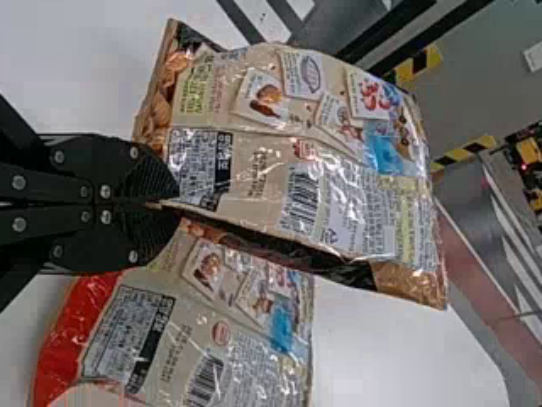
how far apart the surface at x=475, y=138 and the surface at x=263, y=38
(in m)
1.401 m
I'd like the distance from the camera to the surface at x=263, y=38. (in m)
2.238 m
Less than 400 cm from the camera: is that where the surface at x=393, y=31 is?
Yes
